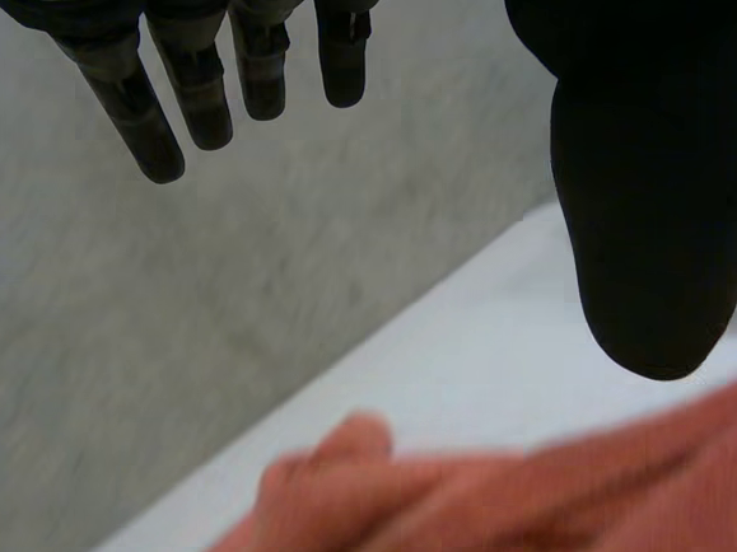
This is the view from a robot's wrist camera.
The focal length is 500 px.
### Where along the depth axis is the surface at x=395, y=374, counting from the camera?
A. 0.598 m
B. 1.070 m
A. 0.598 m

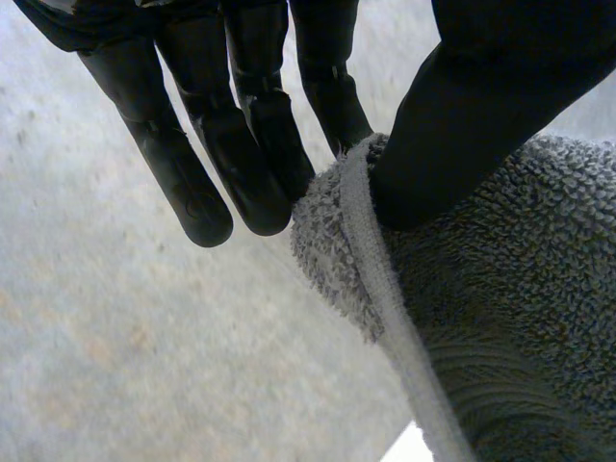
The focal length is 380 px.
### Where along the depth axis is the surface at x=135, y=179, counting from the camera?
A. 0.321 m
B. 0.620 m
B. 0.620 m

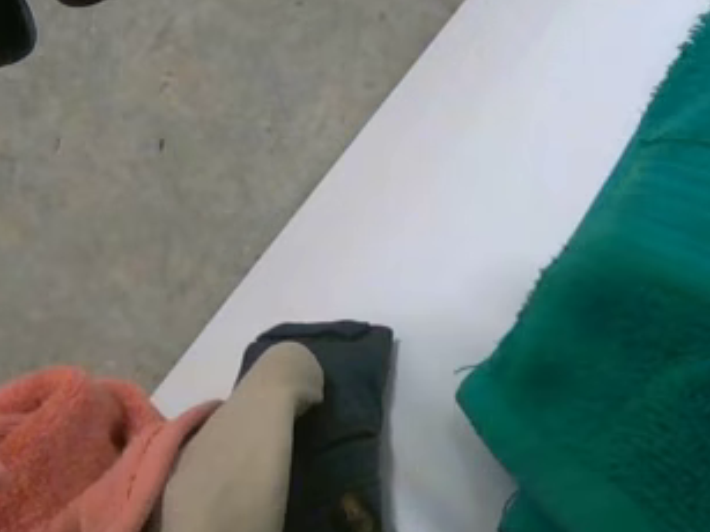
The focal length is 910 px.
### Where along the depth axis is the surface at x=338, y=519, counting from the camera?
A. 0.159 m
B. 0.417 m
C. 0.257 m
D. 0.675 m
C. 0.257 m

